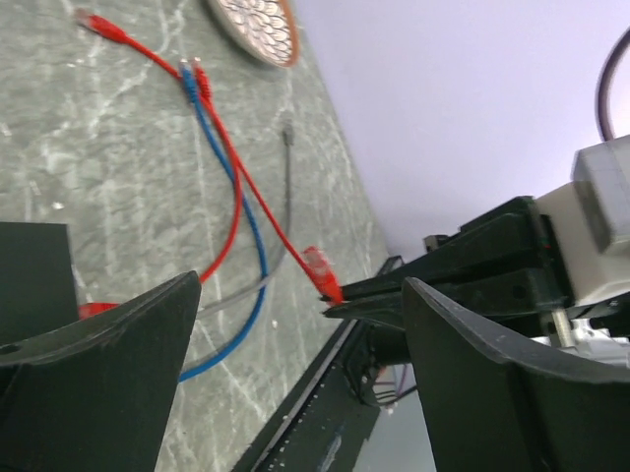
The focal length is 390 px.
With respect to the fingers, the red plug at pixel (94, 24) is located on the left.
